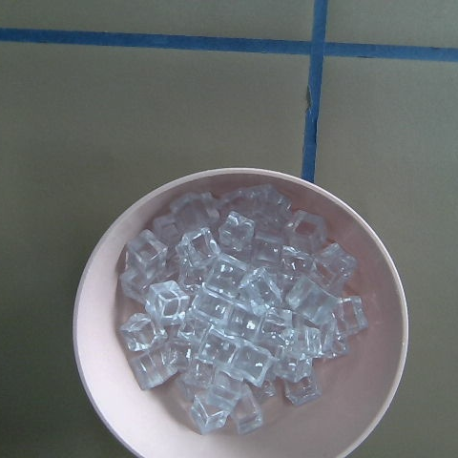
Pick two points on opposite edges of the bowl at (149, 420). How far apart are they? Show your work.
Real span ~ 19.7 cm
Opposite edges: (74, 312), (406, 312)
Span in the image = 406 - 74 = 332 px
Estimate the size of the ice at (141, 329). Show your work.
Real span ~ 2.7 cm
Opposite edges: (133, 314), (150, 347)
Span in the image = sqrt((150 - 133)**2 + (347 - 314)**2) = 37 px
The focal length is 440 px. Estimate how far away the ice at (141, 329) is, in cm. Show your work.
Distance from the camera = focal length * real span / span in the image = 440 * 2.7 / 37 = 32.1 cm
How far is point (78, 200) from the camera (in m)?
0.357
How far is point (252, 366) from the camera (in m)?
0.304
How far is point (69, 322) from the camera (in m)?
0.367
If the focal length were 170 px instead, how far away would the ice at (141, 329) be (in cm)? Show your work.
Distance from the camera = focal length * real span / span in the image = 170 * 2.7 / 37 = 12.4 cm
